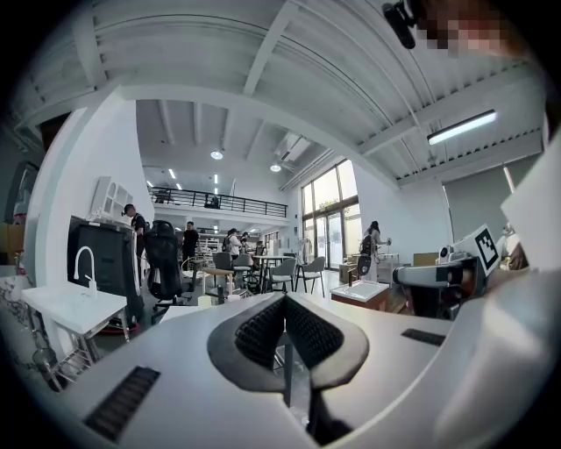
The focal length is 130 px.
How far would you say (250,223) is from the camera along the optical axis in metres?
6.95

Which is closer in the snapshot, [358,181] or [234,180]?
[358,181]

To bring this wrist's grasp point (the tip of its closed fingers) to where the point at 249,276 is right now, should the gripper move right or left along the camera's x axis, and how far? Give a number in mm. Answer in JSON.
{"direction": "left", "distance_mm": 901}

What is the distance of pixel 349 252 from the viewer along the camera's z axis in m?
4.38

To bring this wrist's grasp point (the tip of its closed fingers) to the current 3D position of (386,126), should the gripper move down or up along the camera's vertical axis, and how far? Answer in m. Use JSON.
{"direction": "up", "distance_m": 1.538}

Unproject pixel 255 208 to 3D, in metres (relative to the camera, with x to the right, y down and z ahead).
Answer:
(-1.415, -1.012, 6.981)

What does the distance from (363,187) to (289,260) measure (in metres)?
3.45

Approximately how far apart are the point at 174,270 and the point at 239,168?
6.60 metres

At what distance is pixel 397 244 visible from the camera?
268.6 centimetres

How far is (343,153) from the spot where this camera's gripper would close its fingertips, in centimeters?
228.7

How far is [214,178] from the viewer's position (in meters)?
6.41

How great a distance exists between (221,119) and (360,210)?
6271 mm

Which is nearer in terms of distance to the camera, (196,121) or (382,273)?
(382,273)

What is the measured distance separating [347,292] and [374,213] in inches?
123.54

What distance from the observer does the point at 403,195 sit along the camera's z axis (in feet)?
8.55

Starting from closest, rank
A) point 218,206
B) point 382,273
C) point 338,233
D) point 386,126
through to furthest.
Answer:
1. point 386,126
2. point 382,273
3. point 338,233
4. point 218,206

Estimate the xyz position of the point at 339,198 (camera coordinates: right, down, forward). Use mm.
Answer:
(2260, -1120, 4903)

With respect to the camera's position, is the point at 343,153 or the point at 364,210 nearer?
the point at 343,153

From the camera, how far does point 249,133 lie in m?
5.10

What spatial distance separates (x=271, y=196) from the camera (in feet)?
24.50

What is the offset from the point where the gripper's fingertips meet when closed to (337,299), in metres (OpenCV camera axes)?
(0.538, 0.666, 1.060)

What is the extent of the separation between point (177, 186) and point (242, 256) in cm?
586.0

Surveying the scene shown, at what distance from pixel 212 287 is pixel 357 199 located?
503.3 centimetres

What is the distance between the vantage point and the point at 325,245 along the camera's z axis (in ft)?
17.80

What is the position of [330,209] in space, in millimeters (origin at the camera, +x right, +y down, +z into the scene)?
(2004, -752, 5330)

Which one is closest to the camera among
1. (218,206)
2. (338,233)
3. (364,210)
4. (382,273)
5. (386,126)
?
(386,126)

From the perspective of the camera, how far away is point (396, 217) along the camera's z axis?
108.63 inches
